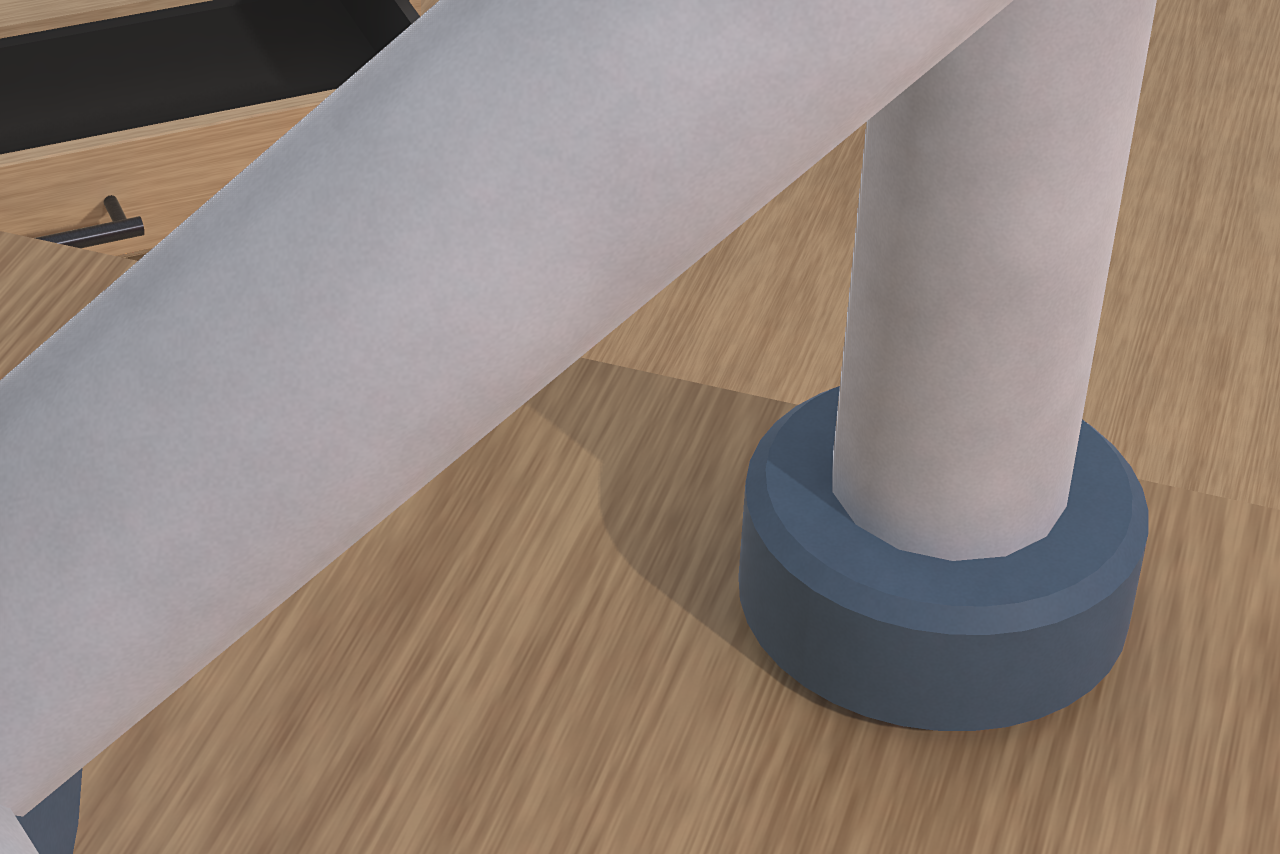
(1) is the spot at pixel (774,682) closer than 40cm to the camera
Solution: no
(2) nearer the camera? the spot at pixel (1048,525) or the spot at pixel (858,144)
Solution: the spot at pixel (1048,525)
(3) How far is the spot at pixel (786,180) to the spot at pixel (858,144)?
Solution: 190.8cm
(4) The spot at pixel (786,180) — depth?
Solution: 34.4cm
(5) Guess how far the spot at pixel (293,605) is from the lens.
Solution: 55.0cm
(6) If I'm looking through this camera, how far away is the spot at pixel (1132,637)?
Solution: 55.0cm
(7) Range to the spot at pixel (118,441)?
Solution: 33.7cm
